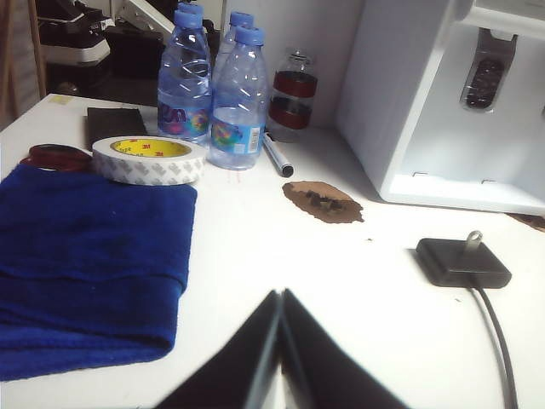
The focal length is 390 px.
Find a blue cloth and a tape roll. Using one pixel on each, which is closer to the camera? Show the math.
Blue cloth: at (95, 247), depth ≈ 28.6 cm
Tape roll: at (125, 159), depth ≈ 37.6 cm
Depths: 28.6 < 37.6
Closer to the camera: blue cloth
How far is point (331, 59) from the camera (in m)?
0.595
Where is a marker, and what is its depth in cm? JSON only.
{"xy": [284, 166], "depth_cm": 49.6}
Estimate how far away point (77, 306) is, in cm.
24.4
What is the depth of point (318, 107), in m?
0.637
